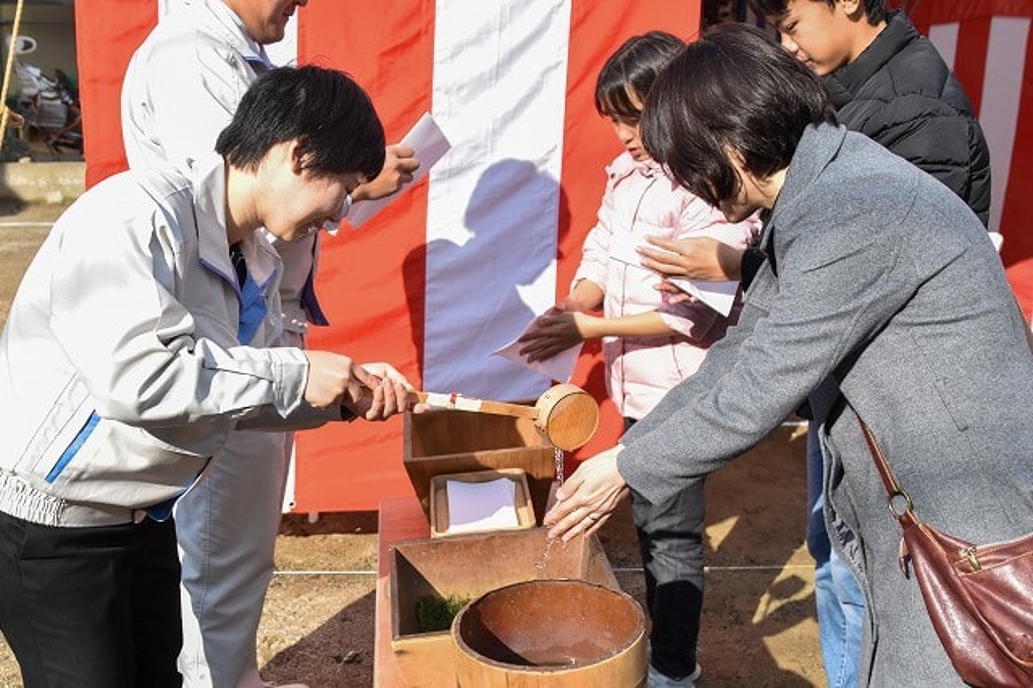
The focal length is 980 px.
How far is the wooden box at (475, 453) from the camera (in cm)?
245.5
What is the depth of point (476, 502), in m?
2.19
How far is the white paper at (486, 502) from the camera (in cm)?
213.5
